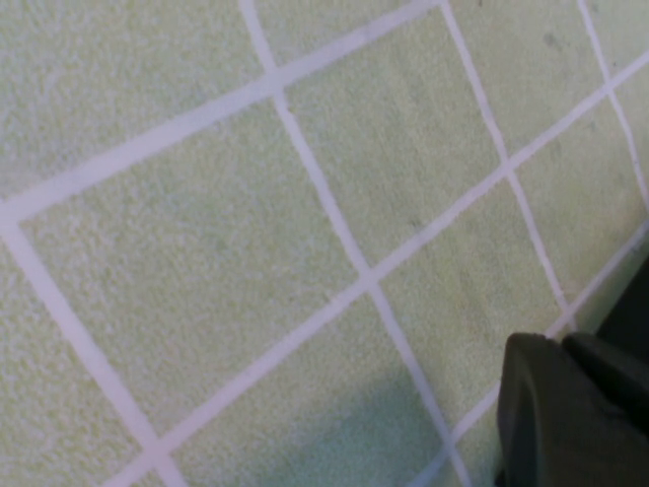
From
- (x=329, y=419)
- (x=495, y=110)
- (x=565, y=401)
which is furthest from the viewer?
(x=495, y=110)

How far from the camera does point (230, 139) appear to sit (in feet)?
0.327

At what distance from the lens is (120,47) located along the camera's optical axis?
0.295 ft

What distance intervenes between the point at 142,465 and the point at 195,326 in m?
0.021

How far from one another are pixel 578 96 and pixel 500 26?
0.103ft

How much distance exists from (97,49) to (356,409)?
0.242 ft

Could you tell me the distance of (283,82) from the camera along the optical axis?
10.5cm

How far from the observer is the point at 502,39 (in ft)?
0.454

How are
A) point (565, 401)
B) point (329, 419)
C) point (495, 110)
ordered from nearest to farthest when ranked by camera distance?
point (565, 401) < point (329, 419) < point (495, 110)

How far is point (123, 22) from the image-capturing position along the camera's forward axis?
90mm

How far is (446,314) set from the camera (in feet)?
0.414

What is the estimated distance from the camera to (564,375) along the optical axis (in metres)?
0.092

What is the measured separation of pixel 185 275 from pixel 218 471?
0.032m

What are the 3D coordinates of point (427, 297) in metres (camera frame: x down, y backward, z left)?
(0.009, -0.123, -0.021)

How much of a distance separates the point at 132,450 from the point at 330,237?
0.157ft

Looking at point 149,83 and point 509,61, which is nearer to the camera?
point 149,83

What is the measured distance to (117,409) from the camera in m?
0.089

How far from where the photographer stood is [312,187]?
0.109 meters

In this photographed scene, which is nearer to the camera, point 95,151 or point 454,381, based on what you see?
point 95,151

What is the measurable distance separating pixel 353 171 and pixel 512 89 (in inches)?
1.99

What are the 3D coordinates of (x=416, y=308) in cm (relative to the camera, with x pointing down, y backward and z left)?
(1.1, -12.2, -1.9)

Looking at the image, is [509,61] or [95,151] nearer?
[95,151]

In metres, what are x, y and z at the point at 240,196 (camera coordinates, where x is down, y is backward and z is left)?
(-0.009, -0.101, 0.013)
